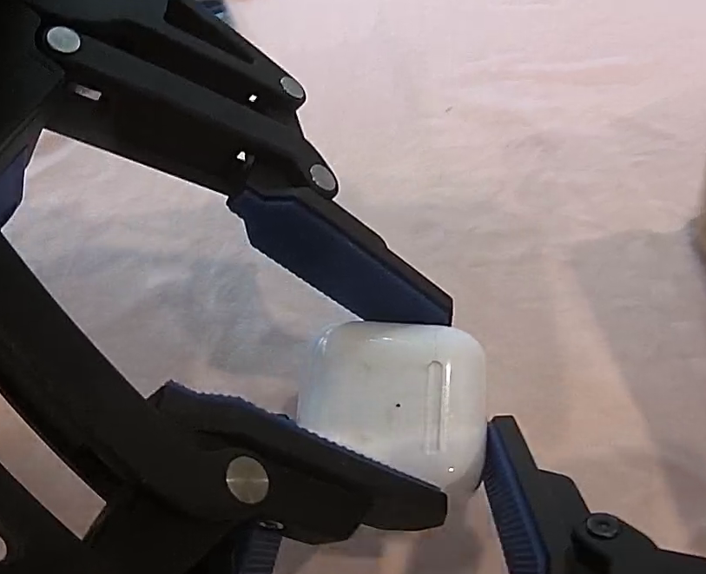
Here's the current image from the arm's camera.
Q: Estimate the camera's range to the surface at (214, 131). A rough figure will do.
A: It's about 10 cm away.
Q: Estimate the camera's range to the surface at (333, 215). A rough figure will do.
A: It's about 11 cm away.
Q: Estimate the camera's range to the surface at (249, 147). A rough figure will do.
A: It's about 11 cm away.
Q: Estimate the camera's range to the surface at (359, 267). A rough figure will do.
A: It's about 12 cm away.
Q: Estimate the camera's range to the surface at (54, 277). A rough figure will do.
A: It's about 18 cm away.
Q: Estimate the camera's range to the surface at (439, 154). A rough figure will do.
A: It's about 21 cm away.
